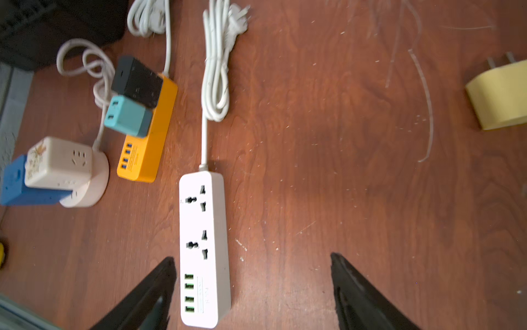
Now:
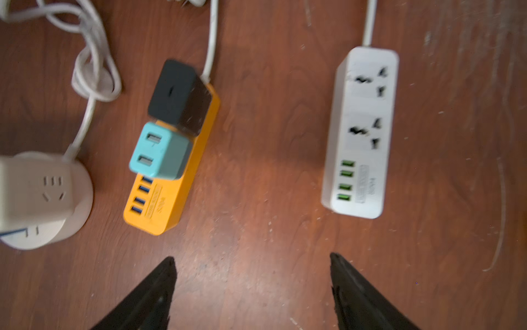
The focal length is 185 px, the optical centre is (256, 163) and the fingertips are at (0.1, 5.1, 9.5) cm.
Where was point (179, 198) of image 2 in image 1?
[148, 154]
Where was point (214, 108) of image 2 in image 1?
[171, 90]
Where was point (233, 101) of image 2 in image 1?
[186, 84]
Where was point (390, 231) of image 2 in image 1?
[312, 146]
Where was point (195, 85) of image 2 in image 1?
[135, 65]
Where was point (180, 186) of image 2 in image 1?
[147, 144]
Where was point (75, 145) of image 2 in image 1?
[98, 139]
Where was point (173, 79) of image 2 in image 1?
[123, 65]
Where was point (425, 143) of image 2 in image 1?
[332, 61]
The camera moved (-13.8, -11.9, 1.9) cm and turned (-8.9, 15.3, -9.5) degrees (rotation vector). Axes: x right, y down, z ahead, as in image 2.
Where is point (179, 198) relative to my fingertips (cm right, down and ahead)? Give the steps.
Same point in image 1: (148, 154)
Lens distortion: small
With the camera's turn undone = (148, 154) rotated by (8.9, -15.3, 9.5) degrees = (69, 91)
Disparity in x = 69 − 179 = -110 px
Pixels from centre = 69 − 256 = -187 px
Depth = (focal length × move right − pixels from centre × move ahead) / disparity = (185 × (-13.8) − (-187) × 1.9) / (-110) = (-2553 − (-355.3)) / (-110) = -2197.7 / (-110) = 20.0 cm
Right of the camera ≈ -8.3 cm
Down from the camera ≈ 3.6 cm
From the fingertips = (right, down, depth) − fingertips = (-8.3, 3.6, 20.0) − (0.1, 5.1, 9.5) = (-8.4, -1.5, 10.5) cm
Between the fingers? no
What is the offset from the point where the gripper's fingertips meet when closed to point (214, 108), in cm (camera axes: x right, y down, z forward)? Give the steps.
Same point in image 1: (171, 90)
Lens distortion: small
With the camera's turn undone = (171, 90) rotated by (8.9, -15.3, 9.5) degrees = (110, 14)
Disparity in x = 110 − 214 = -104 px
Pixels from centre = 110 − 256 = -146 px
Depth = (focal length × move right − pixels from centre × move ahead) / disparity = (185 × (-13.8) − (-146) × 1.9) / (-104) = (-2553 − (-277.4)) / (-104) = -2275.6 / (-104) = 21.9 cm
Right of the camera ≈ -5.0 cm
Down from the camera ≈ -6.0 cm
From the fingertips = (right, down, depth) − fingertips = (-5.0, -6.0, 21.9) − (0.1, 5.1, 9.5) = (-5.1, -11.1, 12.4) cm
Between the fingers? no
